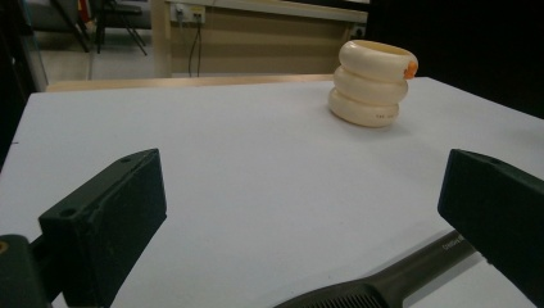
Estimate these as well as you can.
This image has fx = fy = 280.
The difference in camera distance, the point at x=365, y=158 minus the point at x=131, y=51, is -2.53m.
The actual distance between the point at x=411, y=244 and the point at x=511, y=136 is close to 0.37m.
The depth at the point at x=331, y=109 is 0.41m.
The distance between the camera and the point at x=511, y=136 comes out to 0.44m.
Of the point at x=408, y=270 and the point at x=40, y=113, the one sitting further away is the point at x=40, y=113.
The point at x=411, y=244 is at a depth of 0.22m.
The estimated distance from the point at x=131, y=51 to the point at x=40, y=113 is 2.98m.
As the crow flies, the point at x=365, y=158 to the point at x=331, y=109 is 0.11m.
